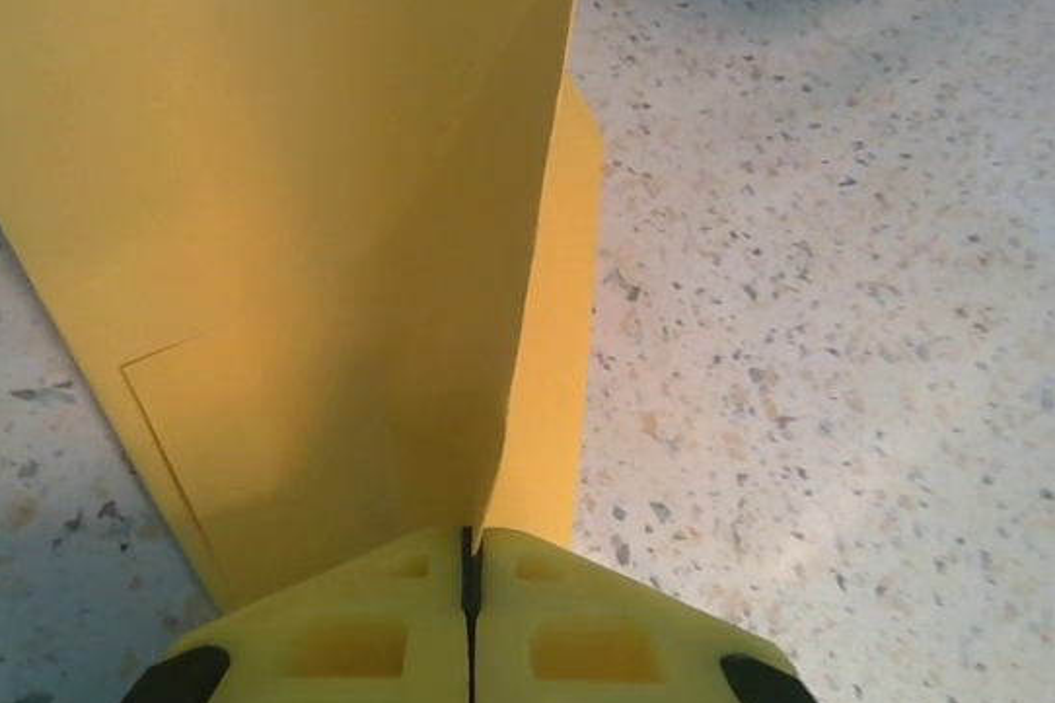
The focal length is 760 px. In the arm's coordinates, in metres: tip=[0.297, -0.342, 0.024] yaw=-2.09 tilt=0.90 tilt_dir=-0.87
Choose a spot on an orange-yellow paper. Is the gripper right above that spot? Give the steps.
Orange-yellow paper: at (240, 67)
Going straight down, the gripper lands at: (439, 569)
Error right in the picture ~ -0.034 m
Error up in the picture ~ 0.070 m
Picture right, in the arm's axes = (cos(yaw), sin(yaw)) = (cos(-2.09), sin(-2.09)) = (-0.496, -0.868)
Picture up, in the arm's axes = (-sin(yaw), cos(yaw)) = (0.868, -0.496)
Move = error right * picture right + error up * picture up = -0.034 * (-0.496, -0.868) + 0.070 * (0.868, -0.496) = (0.078, -0.005) m
New position = tip + move = (0.297, -0.342) + (0.078, -0.005) = (0.375, -0.347) m
Distance to move = sqrt(0.078**2 + (-0.005)**2) = 0.078 m
Lined up (within 0.02 m)? 0.078 >= 0.02, so no
